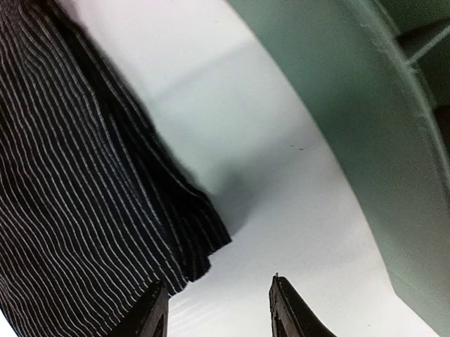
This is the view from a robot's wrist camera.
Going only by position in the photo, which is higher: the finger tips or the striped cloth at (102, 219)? The striped cloth at (102, 219)
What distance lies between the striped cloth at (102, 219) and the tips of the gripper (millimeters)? Around 75 mm
